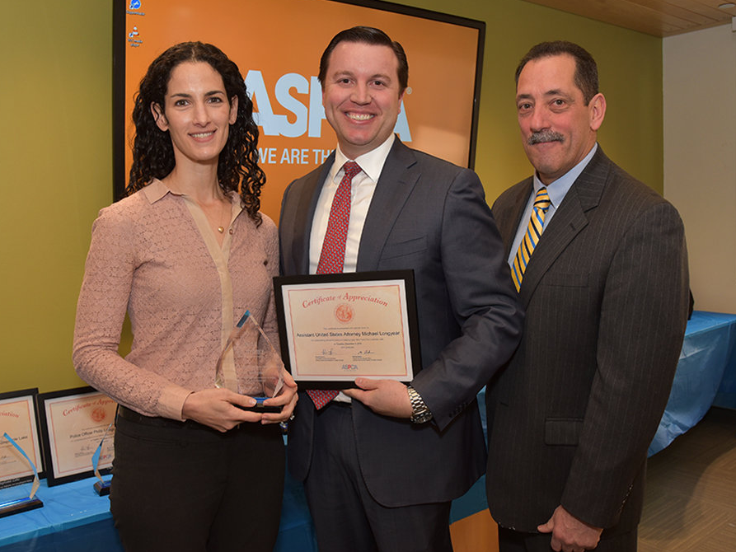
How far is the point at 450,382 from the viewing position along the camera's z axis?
52.4 inches

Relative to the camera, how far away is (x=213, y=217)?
5.12 feet

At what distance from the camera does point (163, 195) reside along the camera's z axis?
58.3 inches

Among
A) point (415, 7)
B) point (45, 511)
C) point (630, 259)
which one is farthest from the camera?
point (415, 7)

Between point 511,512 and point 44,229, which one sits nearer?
point 511,512

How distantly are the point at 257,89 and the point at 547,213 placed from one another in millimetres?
1611

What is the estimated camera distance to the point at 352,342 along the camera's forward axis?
4.55 ft

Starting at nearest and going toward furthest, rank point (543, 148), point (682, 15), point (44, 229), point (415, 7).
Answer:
point (543, 148), point (44, 229), point (415, 7), point (682, 15)

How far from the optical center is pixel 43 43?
2.28m

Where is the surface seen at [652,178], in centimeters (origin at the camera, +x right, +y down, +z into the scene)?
(238, -82, 510)

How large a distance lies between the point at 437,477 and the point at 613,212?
2.43 feet

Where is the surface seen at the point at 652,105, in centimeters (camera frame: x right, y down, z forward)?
(236, -142, 506)

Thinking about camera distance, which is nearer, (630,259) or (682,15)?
(630,259)

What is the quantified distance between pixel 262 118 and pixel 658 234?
1904mm

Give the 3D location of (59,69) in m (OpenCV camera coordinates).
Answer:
(-1.17, -0.78, 2.32)

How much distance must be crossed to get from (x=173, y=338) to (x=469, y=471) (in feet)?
2.58

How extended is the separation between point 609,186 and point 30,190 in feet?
6.63

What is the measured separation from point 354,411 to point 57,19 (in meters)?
1.93

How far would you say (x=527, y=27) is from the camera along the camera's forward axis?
406 centimetres

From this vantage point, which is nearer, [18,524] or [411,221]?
[411,221]

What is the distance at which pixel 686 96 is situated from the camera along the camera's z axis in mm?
5014

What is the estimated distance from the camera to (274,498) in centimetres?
153

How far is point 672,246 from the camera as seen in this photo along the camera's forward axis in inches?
52.9
